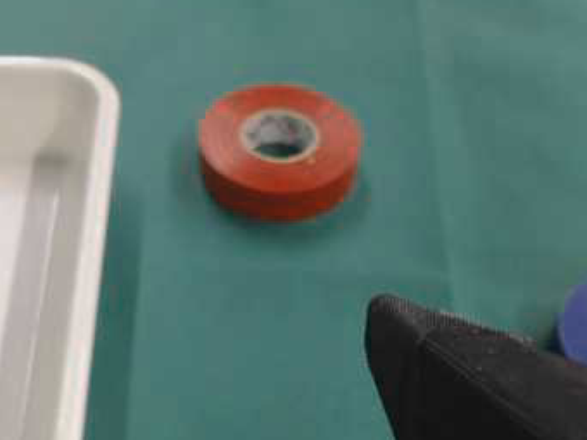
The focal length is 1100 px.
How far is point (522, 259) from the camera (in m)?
0.48
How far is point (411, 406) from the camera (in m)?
0.14
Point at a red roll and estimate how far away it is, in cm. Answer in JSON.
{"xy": [278, 145], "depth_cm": 53.1}
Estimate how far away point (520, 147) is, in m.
0.53
